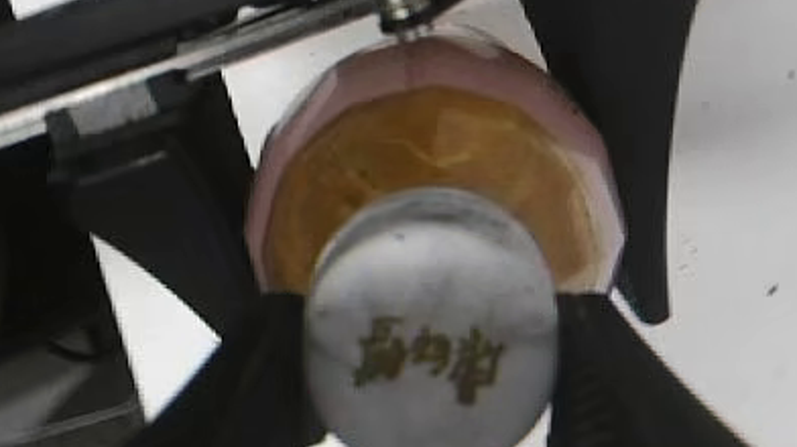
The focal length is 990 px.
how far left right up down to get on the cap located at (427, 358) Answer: 0.001 metres to the left and 0.007 metres up.
